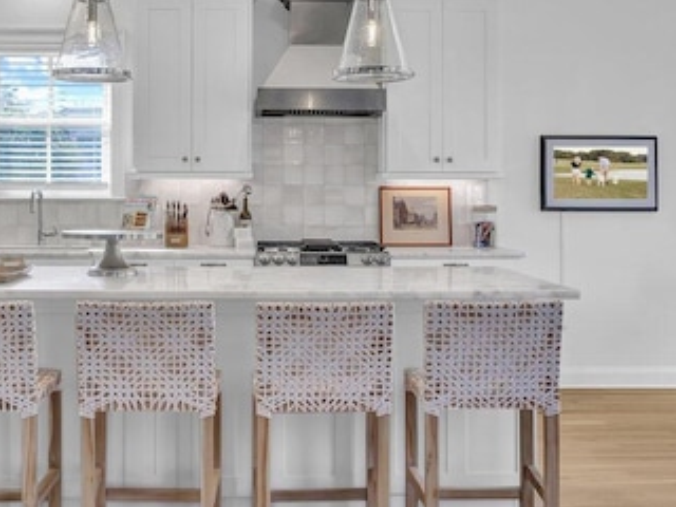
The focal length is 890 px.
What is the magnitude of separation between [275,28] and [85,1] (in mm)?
2628

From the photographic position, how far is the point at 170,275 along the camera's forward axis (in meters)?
3.46

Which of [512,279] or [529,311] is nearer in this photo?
[529,311]

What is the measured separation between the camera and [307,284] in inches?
127

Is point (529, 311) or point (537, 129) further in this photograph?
point (537, 129)

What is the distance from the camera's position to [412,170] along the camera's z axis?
566cm

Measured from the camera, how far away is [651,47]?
19.8 ft

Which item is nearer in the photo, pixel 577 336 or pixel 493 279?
pixel 493 279

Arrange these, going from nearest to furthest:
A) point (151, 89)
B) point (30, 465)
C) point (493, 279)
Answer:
point (30, 465)
point (493, 279)
point (151, 89)

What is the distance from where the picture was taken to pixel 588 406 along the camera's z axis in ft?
18.2

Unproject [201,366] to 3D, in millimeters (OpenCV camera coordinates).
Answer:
(-441, 362, 2861)

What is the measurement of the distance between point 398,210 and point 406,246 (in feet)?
0.81

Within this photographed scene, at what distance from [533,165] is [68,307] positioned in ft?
12.1

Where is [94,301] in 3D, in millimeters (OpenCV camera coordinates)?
(-815, 159, 2919)

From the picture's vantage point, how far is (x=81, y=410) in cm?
284

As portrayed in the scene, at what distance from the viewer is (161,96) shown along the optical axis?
5.40m

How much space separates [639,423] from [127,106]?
359cm

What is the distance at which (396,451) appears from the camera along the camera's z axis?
343 cm

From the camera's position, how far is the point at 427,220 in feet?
19.6

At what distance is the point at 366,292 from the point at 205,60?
9.42 ft

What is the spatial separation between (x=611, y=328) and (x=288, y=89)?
2.69 meters

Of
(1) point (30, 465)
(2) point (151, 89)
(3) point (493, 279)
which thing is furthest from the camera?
(2) point (151, 89)

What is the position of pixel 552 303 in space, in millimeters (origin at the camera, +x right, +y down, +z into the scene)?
(690, 157, 2978)
